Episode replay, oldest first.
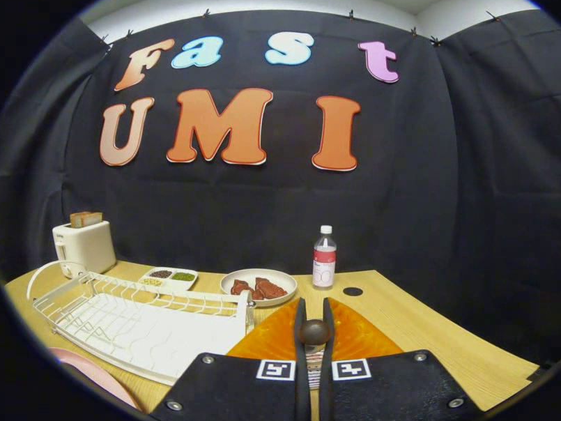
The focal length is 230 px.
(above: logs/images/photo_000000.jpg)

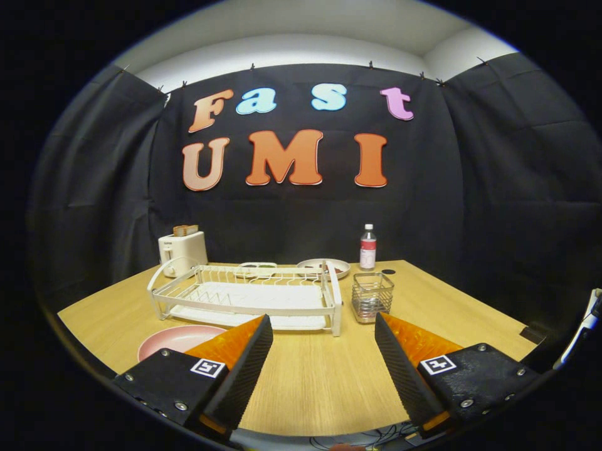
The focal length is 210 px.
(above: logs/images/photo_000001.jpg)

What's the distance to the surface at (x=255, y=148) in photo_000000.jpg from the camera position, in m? 0.700 m
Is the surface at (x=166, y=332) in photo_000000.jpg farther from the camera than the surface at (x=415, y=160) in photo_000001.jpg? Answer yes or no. no
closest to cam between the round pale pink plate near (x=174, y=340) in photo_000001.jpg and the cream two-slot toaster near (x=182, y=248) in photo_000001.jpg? the round pale pink plate
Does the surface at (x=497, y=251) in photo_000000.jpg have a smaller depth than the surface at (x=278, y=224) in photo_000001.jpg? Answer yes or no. yes
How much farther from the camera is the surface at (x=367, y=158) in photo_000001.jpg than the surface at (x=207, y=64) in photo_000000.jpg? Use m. 0.214 m
